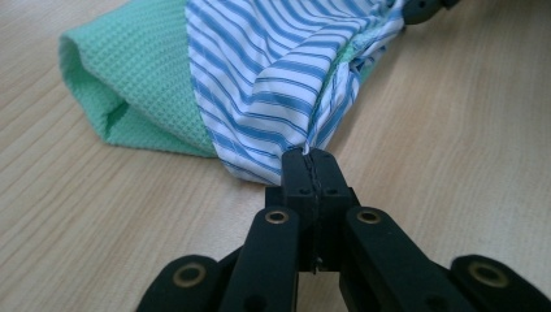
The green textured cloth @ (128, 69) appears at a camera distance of 11.4 cm.
